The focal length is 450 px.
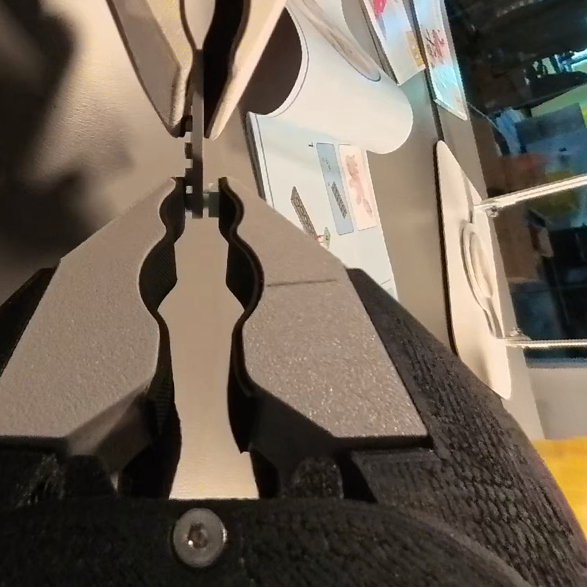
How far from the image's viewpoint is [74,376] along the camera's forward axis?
7.0 centimetres

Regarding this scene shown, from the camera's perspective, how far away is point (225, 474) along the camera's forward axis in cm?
16.9

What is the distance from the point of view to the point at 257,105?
0.668ft

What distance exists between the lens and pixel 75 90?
0.13 metres

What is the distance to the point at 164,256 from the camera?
100mm

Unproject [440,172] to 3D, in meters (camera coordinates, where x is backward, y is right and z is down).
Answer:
(-0.452, 0.132, -0.118)

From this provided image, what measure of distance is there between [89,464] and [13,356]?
0.03 meters

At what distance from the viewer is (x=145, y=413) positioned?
7.1 centimetres

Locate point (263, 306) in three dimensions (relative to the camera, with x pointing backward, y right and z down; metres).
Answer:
(-0.088, -0.007, 0.002)

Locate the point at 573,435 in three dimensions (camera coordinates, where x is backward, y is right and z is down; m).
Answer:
(-3.859, 1.869, 0.931)

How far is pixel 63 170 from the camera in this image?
0.12 metres

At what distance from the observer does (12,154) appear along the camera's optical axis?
10.9 centimetres

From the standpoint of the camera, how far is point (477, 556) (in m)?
0.06
